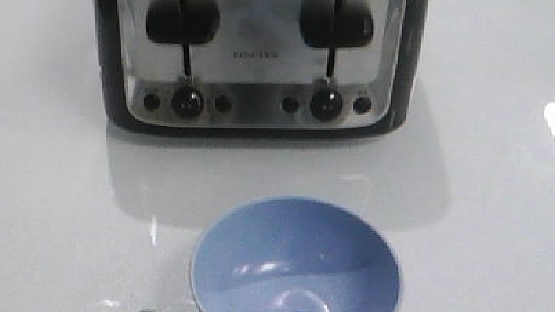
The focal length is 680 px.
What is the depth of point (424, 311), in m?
0.476
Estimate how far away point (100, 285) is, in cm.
49.3
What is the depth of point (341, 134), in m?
0.580
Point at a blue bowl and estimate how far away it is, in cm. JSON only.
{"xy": [289, 257], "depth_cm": 48.5}
